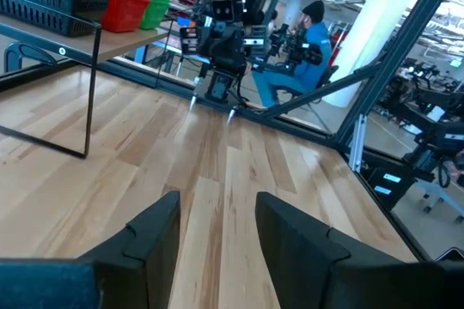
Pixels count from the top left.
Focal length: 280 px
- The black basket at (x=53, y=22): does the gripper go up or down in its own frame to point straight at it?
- up
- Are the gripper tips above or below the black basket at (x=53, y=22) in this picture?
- below
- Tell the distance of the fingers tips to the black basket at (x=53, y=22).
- 321 mm
